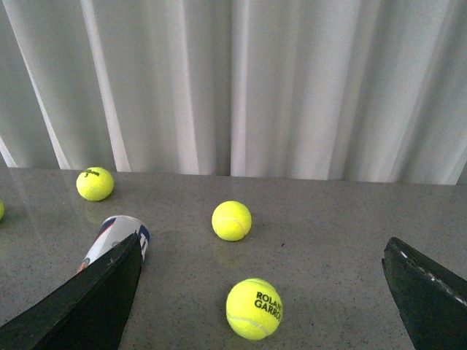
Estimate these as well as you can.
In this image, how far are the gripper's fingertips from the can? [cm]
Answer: 36.4 centimeters.
